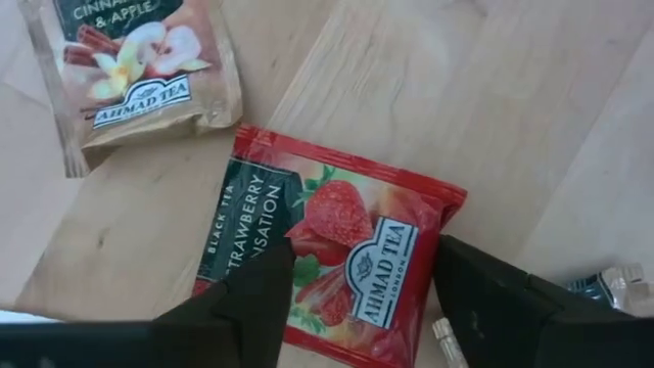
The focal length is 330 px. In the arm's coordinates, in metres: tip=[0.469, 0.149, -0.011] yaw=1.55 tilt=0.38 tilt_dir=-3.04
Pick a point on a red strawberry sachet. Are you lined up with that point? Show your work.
Red strawberry sachet: pixel (337, 257)
Going straight down, the gripper lands at: (360, 244)
Offset right in the image ≈ -0.007 m
Offset up in the image ≈ -0.001 m
Image right, in the arm's axes = (cos(yaw), sin(yaw)) = (cos(1.55), sin(1.55)) = (0.021, 1.000)
Image up, in the arm's axes = (-sin(yaw), cos(yaw)) = (-1.000, 0.021)
Move = offset right * image right + offset up * image up = -0.007 * (0.021, 1.000) + (-0.001) * (-1.000, 0.021) = (0.001, -0.007) m
Target = tip + move = (0.469, 0.149) + (0.001, -0.007) = (0.470, 0.142) m
Distance to move = sqrt(0.001^2 + (-0.007)^2) = 0.007 m
Lined up (within 0.02 m)? 0.007 < 0.02, so yes
